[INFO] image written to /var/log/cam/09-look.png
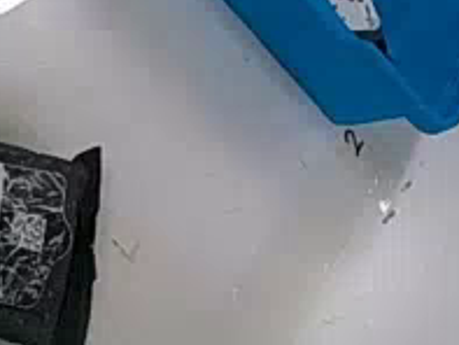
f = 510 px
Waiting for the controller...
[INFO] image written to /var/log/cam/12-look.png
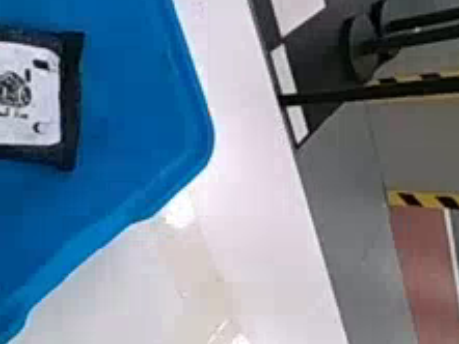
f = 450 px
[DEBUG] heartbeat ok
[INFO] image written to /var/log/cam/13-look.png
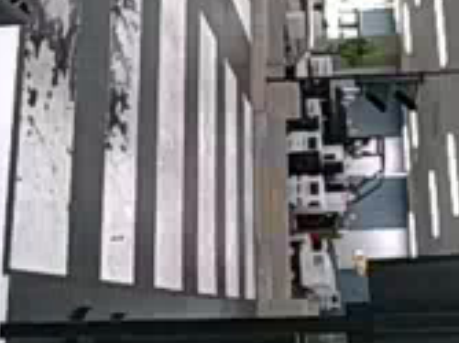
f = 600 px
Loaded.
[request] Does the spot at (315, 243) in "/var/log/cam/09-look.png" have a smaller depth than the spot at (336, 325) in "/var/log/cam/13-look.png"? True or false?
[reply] true
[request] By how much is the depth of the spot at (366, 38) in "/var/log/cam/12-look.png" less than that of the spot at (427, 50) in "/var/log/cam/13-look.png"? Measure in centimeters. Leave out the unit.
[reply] 664.1
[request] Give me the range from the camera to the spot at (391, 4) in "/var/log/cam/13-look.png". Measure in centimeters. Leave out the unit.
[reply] 960.5
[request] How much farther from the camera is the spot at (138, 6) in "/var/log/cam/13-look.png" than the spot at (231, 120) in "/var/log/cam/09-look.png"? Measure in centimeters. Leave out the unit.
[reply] 306.5
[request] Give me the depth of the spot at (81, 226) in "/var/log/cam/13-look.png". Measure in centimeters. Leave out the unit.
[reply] 254.3
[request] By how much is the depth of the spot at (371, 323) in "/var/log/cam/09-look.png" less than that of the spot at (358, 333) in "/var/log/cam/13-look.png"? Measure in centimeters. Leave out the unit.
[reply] 122.8
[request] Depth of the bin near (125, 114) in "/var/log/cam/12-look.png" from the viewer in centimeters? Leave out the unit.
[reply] 29.4
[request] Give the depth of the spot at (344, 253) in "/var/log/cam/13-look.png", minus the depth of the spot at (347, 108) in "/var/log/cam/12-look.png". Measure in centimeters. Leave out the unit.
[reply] 872.8
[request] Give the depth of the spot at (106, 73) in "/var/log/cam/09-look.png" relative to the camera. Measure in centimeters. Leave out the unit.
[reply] 27.1
